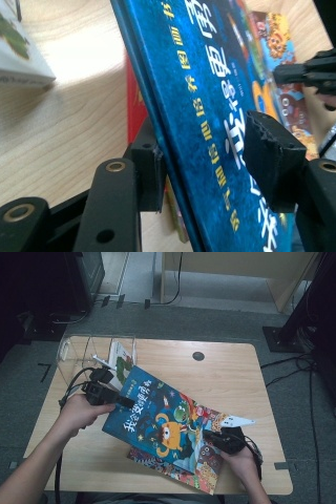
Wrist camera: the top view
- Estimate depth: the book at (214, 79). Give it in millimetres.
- 136 mm
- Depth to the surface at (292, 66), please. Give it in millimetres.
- 323 mm
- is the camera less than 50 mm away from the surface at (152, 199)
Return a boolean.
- false
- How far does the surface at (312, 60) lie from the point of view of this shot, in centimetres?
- 31.3 cm
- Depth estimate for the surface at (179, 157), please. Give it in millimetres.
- 80 mm
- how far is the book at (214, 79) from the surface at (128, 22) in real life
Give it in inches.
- 2.8 in
